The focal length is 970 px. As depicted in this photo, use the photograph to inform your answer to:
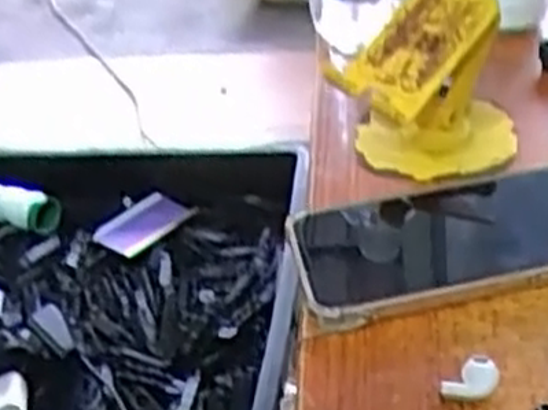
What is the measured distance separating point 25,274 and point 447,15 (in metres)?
0.68

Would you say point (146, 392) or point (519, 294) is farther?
point (146, 392)

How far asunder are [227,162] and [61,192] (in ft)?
0.66

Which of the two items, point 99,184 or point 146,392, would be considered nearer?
point 146,392

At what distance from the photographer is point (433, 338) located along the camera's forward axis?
0.42 metres

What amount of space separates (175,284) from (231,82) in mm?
993

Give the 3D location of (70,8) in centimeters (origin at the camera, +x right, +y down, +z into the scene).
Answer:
(-47.8, -47.1, 245.3)

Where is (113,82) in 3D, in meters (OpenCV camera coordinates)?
(-0.300, -0.232, 1.929)

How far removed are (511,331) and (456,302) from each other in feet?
0.09

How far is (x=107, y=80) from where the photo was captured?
6.399ft

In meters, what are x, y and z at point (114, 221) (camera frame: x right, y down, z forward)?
(-0.178, 0.019, 1.150)

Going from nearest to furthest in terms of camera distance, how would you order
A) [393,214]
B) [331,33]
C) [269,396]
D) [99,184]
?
[393,214] < [331,33] < [269,396] < [99,184]

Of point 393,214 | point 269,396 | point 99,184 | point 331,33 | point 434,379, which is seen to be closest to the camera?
point 434,379

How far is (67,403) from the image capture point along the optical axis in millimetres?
900

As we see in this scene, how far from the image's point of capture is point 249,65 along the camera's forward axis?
6.456ft

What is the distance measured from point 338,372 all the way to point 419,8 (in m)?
0.22

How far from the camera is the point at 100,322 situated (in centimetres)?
99.0

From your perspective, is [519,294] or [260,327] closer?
[519,294]

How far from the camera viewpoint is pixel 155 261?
1.04 metres

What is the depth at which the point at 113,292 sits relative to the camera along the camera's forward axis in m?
1.02

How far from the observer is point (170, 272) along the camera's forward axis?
3.364 feet

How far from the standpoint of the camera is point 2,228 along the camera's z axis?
112.4 cm

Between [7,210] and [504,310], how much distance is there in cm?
79.2
